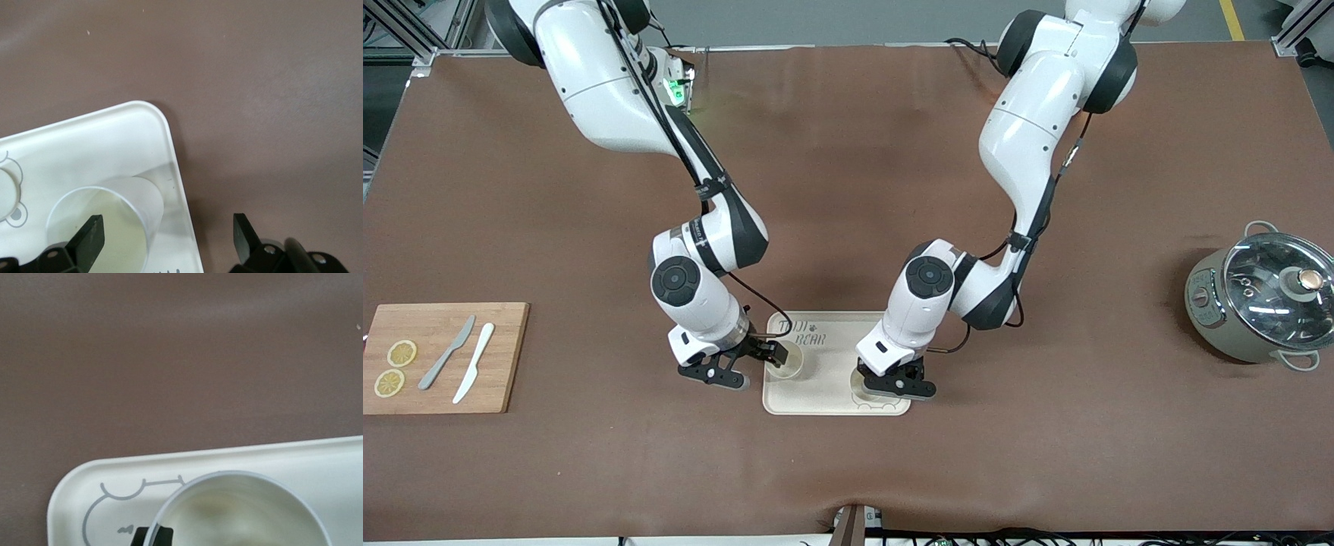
Determine the distance from the spot at 15,527 to the spot at 93,378. Report lengths in cm. A rough figure will do. Say it as you would aloud.
Eleven centimetres.
How distant is the spot at 327,485 from the spot at 153,341 in cm? A rough figure will do. Say it as you would aloud.
Sixteen centimetres.
Verify: the spot at 15,527 has smaller depth from the camera than the spot at 93,378. Reply YES or NO.
YES.
